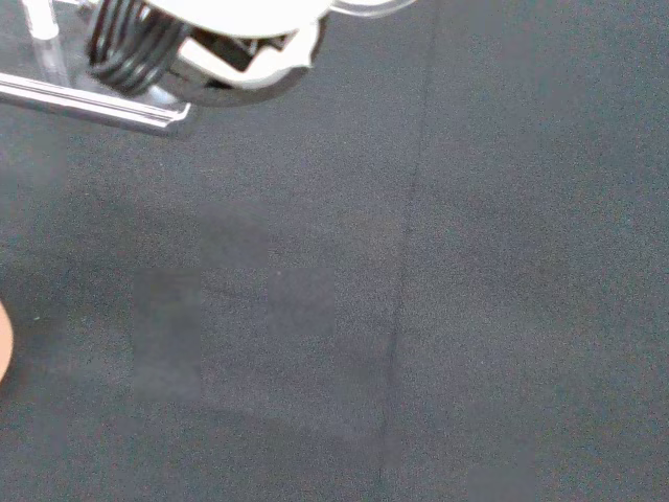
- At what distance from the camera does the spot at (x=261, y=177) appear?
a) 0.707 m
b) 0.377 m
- b
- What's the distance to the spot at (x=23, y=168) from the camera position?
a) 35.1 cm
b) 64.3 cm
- a
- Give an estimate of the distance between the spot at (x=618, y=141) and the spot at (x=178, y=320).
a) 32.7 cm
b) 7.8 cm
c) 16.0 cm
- a
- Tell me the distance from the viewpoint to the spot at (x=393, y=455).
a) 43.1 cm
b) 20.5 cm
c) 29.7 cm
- c
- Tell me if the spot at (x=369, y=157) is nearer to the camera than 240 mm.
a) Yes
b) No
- b
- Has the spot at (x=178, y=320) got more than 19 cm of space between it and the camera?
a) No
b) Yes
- b
